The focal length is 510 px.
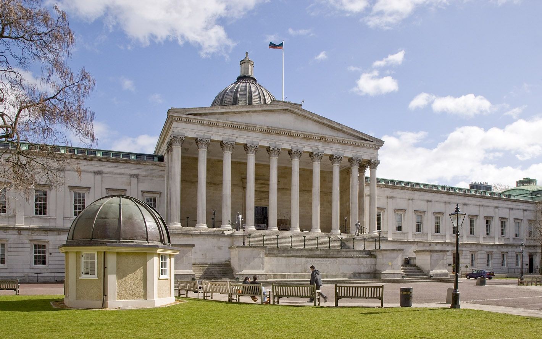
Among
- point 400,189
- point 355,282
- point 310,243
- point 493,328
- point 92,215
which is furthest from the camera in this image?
point 400,189

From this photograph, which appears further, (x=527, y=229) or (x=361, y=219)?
(x=527, y=229)

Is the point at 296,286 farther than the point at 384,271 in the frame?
No

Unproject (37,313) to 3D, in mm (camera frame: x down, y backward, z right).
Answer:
(4841, -17125, -7855)

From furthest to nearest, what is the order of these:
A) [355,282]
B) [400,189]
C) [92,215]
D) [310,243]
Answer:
[400,189], [310,243], [355,282], [92,215]

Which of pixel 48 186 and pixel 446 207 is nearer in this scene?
pixel 48 186

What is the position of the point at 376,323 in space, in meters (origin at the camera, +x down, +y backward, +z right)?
(4.69, -15.55, 3.23)

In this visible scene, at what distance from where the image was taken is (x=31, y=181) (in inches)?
877

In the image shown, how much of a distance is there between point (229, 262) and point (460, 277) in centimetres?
2732

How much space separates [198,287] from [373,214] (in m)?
29.7

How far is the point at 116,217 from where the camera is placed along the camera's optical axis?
772 inches

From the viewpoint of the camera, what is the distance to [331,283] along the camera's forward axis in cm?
3672

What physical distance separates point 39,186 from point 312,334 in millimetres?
38099

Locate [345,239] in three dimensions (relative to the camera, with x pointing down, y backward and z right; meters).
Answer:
(6.36, -46.56, 6.78)

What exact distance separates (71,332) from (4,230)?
34102mm

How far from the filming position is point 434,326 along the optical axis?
14961 mm

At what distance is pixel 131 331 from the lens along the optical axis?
1356 cm

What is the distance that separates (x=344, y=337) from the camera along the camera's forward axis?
509 inches

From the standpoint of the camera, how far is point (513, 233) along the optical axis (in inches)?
2773

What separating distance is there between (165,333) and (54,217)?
35881 mm

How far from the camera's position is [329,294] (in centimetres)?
2781

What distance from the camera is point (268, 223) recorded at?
49.3 m

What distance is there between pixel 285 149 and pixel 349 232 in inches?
412
